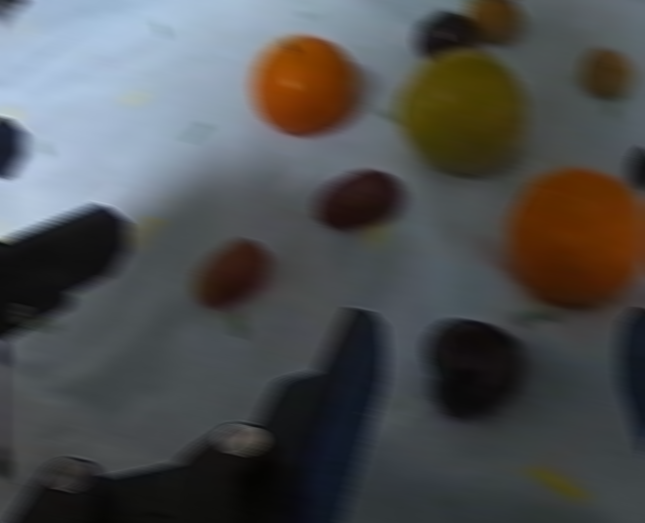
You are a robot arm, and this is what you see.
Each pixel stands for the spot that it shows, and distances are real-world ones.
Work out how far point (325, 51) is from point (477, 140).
8.3 cm.

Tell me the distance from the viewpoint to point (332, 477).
8.8 cm.

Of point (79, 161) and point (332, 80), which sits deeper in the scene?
Point (79, 161).

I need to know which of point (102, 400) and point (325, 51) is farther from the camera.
Point (325, 51).

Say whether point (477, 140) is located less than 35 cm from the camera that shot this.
Yes.

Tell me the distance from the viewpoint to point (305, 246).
22.3 cm.

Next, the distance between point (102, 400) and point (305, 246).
9.3 cm.

